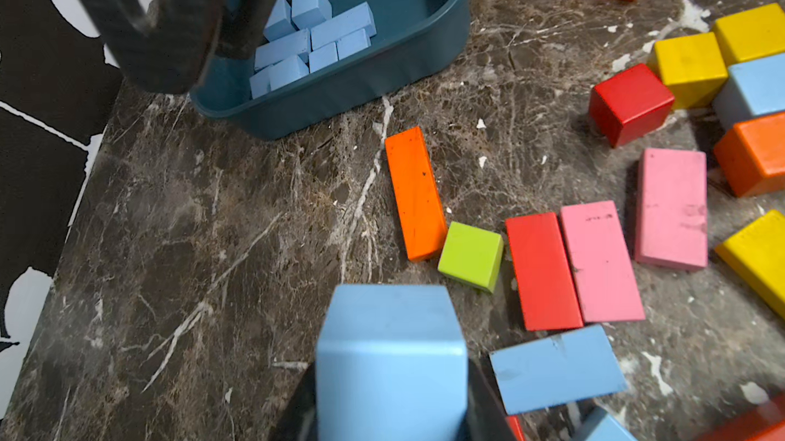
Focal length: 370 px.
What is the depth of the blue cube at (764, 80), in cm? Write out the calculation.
Actual size ≈ 3.0 cm
Edge pixels: (761, 59), (771, 114)
Size in pixels = √((771 − 761)² + (114 − 59)²) = 56 px
Depth = focal length × actual size ÷ size in pixels = 370 × 3.0 ÷ 56 = 19.8 cm
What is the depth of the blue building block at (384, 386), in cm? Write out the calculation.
Actual size ≈ 3.0 cm
Edge pixels: (316, 386), (466, 387)
Size in pixels = √((466 − 316)² + (387 − 386)²) = 150 px
Depth = focal length × actual size ÷ size in pixels = 370 × 3.0 ÷ 150 = 7.4 cm
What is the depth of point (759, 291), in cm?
18.1
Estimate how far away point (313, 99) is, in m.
0.288
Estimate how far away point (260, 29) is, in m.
0.126
